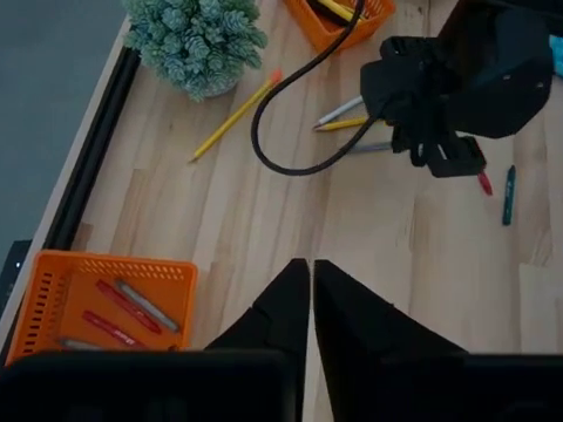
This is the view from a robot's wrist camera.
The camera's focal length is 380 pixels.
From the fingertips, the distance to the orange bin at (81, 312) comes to 0.37 metres.
